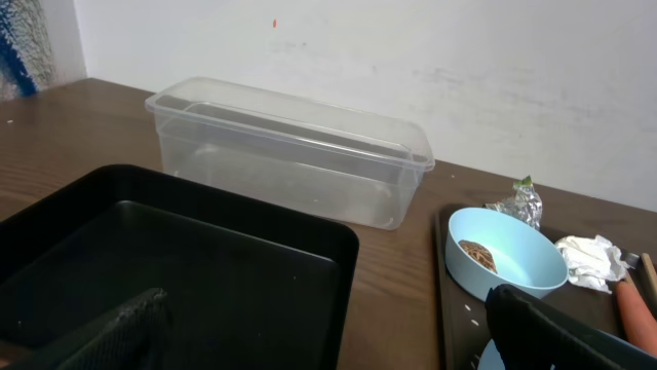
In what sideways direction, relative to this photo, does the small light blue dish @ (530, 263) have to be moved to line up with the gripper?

Left.

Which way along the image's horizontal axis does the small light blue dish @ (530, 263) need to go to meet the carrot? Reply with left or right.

Right.

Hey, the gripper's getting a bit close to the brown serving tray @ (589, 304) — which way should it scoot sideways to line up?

Right.

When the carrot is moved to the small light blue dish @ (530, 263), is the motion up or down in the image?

Up.

